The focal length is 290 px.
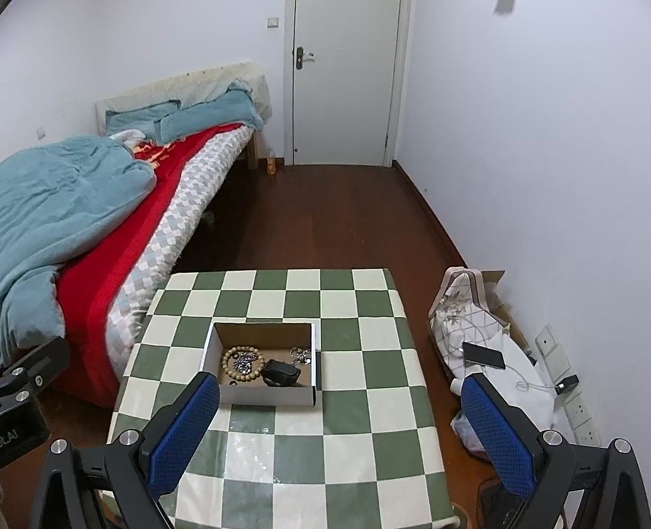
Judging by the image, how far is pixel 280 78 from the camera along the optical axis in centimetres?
194.0

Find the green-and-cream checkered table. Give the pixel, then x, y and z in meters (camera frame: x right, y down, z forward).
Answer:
(341,443), at (0.022, 0.270, 0.384)

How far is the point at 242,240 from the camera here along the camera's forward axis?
1.570m

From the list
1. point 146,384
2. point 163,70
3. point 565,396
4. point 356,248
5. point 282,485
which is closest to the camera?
point 282,485

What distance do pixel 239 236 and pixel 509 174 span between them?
4.507 feet

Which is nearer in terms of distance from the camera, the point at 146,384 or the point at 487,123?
the point at 146,384

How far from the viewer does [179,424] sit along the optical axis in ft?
0.242

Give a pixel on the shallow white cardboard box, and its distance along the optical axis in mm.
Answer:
[266,395], 405 mm

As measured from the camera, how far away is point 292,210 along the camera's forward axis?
1829 mm

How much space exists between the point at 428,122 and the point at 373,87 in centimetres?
67.8

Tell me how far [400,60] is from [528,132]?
1.580 m

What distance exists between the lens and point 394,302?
620 mm

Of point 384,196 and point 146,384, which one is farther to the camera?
point 384,196

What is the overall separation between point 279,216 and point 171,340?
1337 mm

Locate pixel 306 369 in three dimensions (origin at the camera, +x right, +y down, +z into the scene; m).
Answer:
(-0.034, 0.182, 0.487)

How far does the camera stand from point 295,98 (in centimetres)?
206.8

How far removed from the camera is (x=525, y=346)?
31.43 inches

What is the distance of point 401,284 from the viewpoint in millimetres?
1330

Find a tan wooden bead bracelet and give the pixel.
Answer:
[242,359]

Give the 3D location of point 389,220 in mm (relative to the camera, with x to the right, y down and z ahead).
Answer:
(391, -275, 1773)
